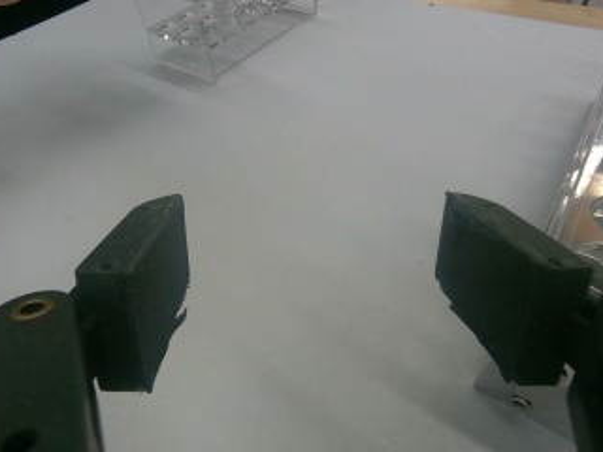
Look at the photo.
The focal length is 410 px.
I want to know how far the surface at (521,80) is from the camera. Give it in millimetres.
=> 318 millimetres
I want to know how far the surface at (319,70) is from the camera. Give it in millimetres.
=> 351 millimetres
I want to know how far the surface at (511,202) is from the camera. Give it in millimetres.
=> 236 millimetres
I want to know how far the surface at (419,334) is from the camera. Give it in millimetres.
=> 188 millimetres
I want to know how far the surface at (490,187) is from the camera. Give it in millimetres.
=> 245 millimetres
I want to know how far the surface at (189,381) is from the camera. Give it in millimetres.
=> 179 millimetres
